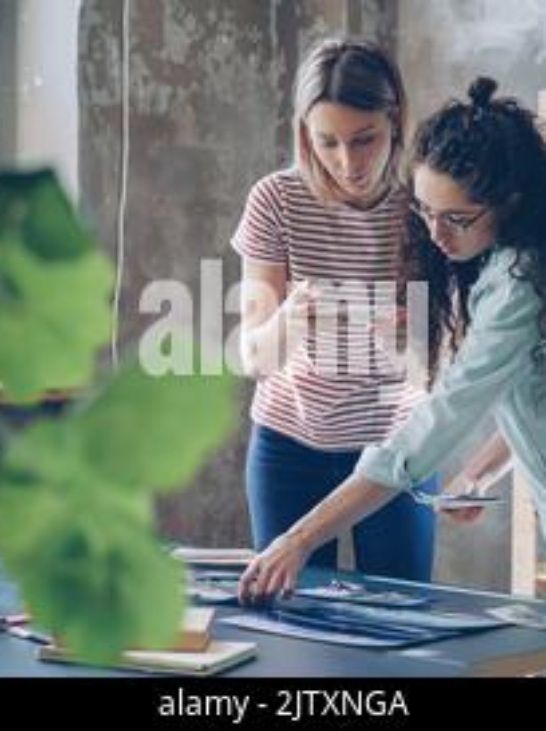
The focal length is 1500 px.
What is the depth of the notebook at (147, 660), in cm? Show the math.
Edge pixels: (41, 660), (256, 656)
Real size ≈ 23.2 cm
Size in the image = √((256 - 41)² + (660 - 656)²) = 215 px
Distance from the camera = focal length · real size / size in the image = 1500 · 23.2 / 215 = 161.9 cm
